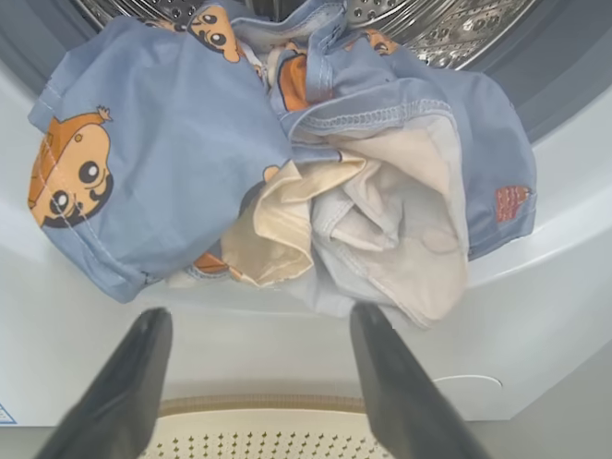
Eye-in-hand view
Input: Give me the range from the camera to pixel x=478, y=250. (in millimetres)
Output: 244 millimetres
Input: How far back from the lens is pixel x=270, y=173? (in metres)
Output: 0.176 metres
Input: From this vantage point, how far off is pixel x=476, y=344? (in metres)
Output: 0.365 metres
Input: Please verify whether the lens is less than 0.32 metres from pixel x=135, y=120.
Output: yes
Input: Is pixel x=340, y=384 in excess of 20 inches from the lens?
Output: no
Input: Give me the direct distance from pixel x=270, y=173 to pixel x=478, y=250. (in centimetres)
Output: 12.8 centimetres
